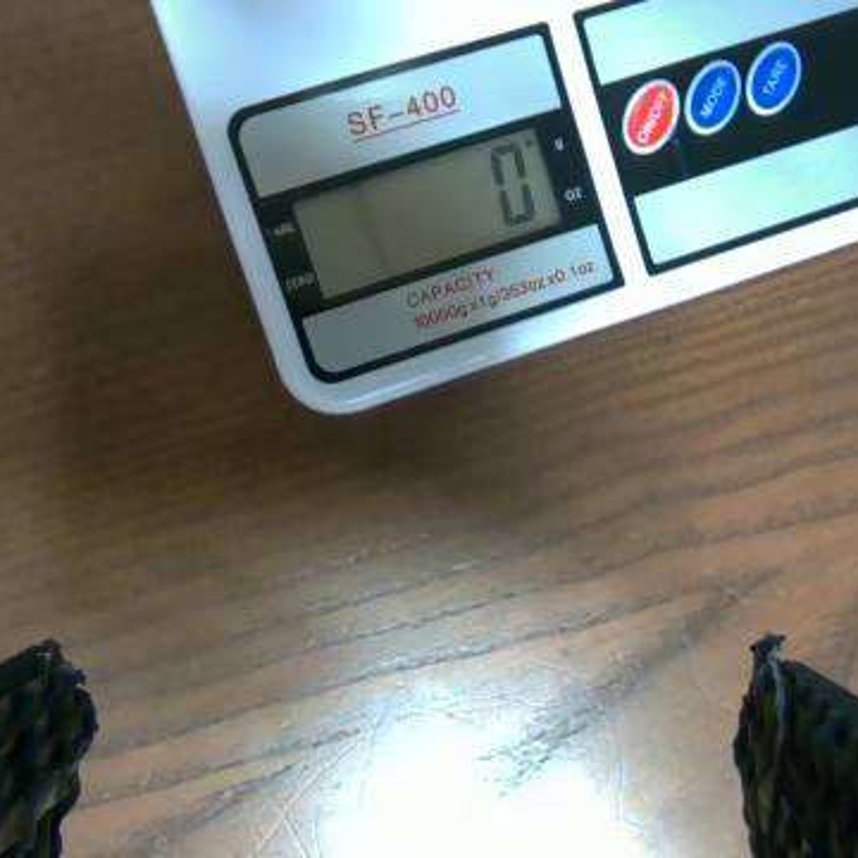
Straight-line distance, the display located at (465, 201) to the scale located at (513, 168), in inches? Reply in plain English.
The distance separating the display located at (465, 201) and the scale located at (513, 168) is roughly 0.5 inches.
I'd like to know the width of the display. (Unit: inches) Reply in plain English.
The real width of the display is roughly 0.8 inches.
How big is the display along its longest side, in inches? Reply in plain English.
The length of the display is about 2.0 inches.
